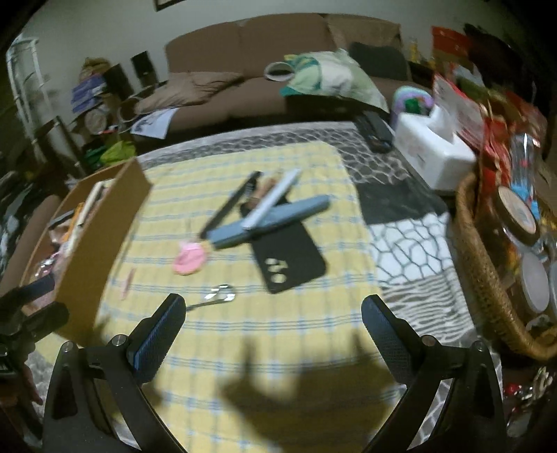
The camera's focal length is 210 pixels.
1. please estimate depth for the white tissue box at [432, 150]
(in meters) Digits only.
0.259
2. Which object has the greater depth, the scissors at [216, 296] or the remote at [374, 132]?
remote
3. Estimate the distance from the camera to the phone case at [289, 258]. (in meters) Digits only.
0.263
4. The surface at [217, 297] closer than the surface at [335, 148]?
Yes
